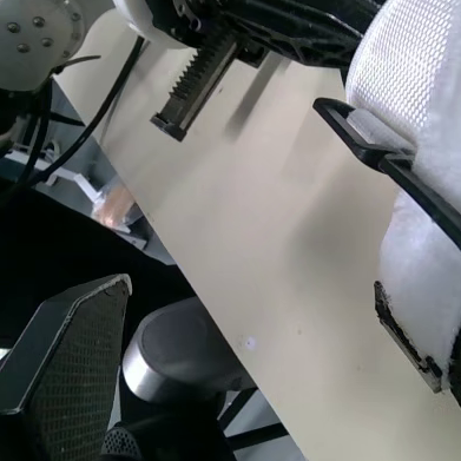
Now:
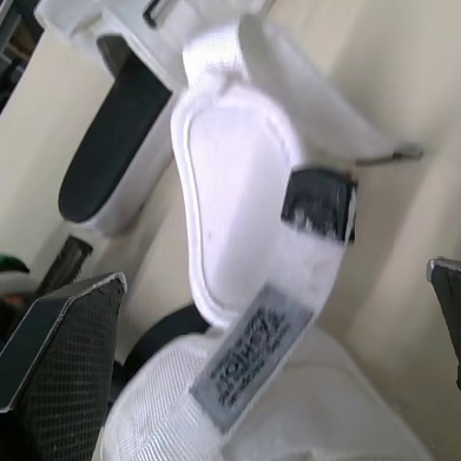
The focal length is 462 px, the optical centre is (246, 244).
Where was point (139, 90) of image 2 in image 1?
out of view
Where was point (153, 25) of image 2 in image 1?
out of view
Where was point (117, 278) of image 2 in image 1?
on the gripper
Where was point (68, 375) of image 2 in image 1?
on the gripper
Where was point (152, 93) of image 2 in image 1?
out of view
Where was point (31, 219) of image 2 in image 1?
out of view
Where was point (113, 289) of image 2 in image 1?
on the gripper
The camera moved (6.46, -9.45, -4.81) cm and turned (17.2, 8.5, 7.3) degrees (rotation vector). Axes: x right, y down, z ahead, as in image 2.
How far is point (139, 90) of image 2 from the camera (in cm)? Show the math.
In image 1: out of view, so can't triangulate
Depth ≈ 31.6 cm
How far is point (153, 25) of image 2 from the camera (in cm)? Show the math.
In image 1: out of view, so can't triangulate
Depth ≈ 27.6 cm
